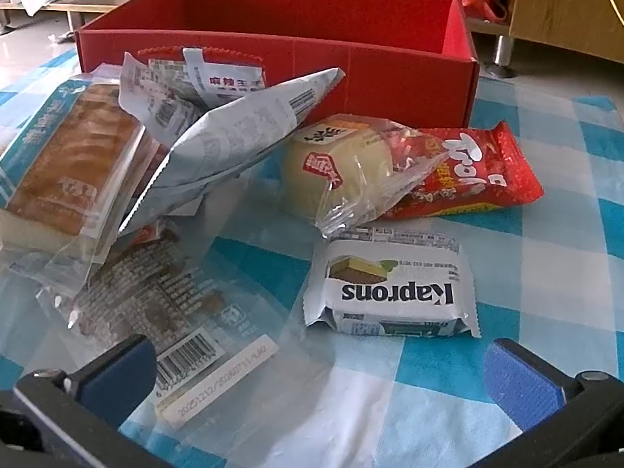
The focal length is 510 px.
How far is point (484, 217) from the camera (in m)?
0.292
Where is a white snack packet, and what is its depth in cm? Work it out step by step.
Position in the image: (373, 281)
Edges: (307, 280), (473, 283)
Apparent span = sqrt((473 - 307)**2 + (283 - 280)**2) = 166 px
Actual span ~ 8.1 cm
Depth = focal length * actual span / apparent span = 510 * 8.1 / 166 = 24.9 cm
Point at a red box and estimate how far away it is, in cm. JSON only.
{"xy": [403, 50], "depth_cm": 29.4}
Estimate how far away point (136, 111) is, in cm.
23.9
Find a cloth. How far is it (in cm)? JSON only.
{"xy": [571, 275], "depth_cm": 25.9}
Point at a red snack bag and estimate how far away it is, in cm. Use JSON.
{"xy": [485, 172], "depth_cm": 30.2}
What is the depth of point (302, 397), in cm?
20.6
